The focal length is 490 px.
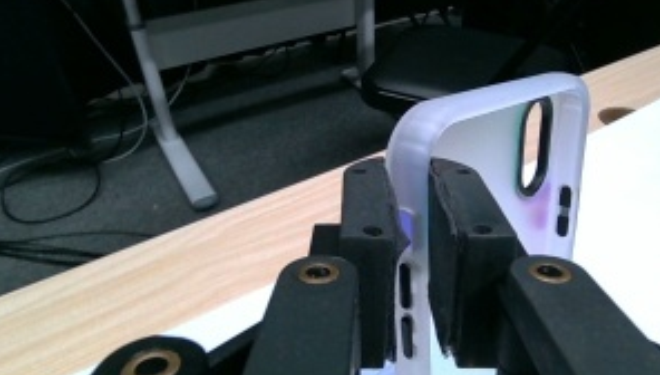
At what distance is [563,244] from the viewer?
7.18 inches

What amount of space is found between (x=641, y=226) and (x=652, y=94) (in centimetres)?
23.0

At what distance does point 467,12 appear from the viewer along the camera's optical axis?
1437mm

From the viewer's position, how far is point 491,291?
0.262 feet

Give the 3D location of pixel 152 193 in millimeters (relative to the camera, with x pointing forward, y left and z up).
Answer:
(1450, 507, -17)

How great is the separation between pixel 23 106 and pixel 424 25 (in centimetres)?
113.8

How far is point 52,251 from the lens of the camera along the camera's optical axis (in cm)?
128.1

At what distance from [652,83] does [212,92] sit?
1696 millimetres

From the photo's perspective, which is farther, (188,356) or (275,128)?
(275,128)

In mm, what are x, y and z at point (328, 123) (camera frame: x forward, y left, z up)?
(1714, 0, 221)

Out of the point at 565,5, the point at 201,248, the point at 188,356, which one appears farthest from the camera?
the point at 565,5

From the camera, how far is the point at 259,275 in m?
0.289

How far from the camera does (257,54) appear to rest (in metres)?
2.131

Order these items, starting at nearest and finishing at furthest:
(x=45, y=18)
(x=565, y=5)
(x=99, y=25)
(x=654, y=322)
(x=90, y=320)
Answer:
(x=654, y=322) < (x=90, y=320) < (x=565, y=5) < (x=45, y=18) < (x=99, y=25)

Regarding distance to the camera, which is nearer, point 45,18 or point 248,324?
point 248,324

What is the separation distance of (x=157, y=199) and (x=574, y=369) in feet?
4.828

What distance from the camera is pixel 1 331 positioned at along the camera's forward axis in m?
0.274

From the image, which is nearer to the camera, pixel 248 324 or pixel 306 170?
pixel 248 324

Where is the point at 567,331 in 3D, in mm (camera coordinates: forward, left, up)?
(58, -30, -18)

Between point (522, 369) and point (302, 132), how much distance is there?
1625 mm

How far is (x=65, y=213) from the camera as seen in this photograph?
140.7 cm

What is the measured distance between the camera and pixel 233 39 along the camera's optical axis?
5.123ft

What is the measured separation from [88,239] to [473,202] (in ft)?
4.565
